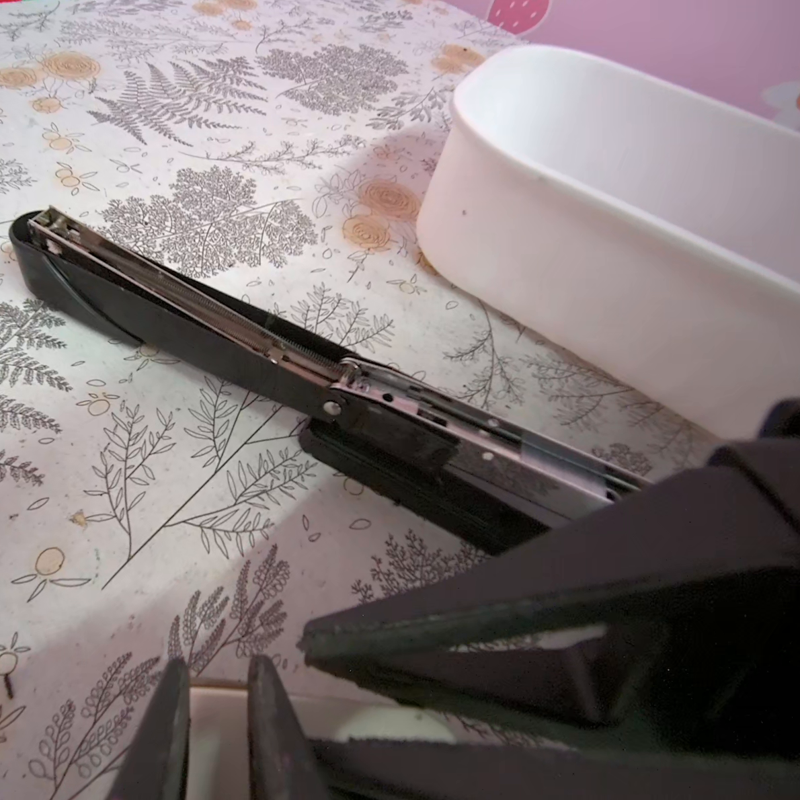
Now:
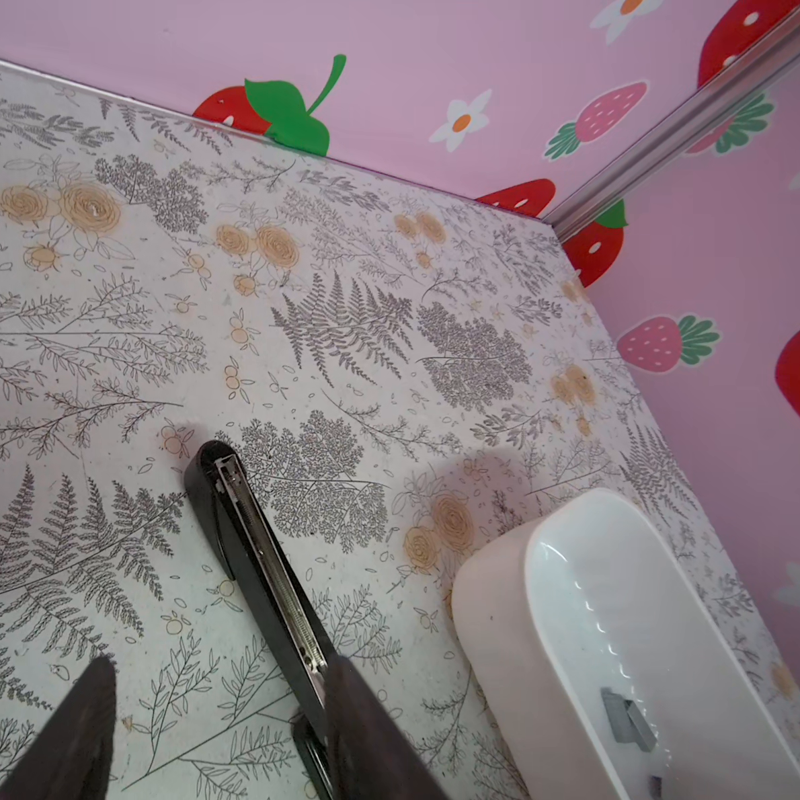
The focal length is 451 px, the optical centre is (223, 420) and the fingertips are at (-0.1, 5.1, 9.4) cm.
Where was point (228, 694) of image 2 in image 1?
[200, 440]
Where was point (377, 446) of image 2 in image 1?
[269, 173]
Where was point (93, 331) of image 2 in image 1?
out of view
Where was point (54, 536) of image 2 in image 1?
out of view
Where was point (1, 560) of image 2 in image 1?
out of view
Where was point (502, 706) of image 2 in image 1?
[532, 302]
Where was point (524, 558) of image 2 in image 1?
[453, 111]
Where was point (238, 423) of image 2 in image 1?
[93, 210]
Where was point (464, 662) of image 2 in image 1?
[472, 302]
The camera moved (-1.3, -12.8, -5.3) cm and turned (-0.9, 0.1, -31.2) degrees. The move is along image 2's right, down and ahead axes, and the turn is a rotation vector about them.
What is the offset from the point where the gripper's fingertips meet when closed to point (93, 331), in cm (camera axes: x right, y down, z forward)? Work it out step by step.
In image 1: out of view, so can't triangulate
Estimated depth ~ 27.0 cm
Right of the camera ~ -7.8 cm
Down from the camera ~ -5.0 cm
From the fingertips = (right, down, depth) - fingertips = (-7.8, -5.0, 27.0) - (-0.1, 5.1, 9.4) = (-7.7, -10.1, 17.6) cm
Between the fingers? no
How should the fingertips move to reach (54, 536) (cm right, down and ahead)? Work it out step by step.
In image 1: out of view, so can't triangulate
Estimated depth ~ 22.0 cm
Right of the camera ~ -8.2 cm
Down from the camera ~ 5.2 cm
From the fingertips = (right, down, depth) - fingertips = (-8.2, 5.2, 22.0) - (-0.1, 5.1, 9.4) = (-8.1, 0.1, 12.6) cm
Between the fingers? no
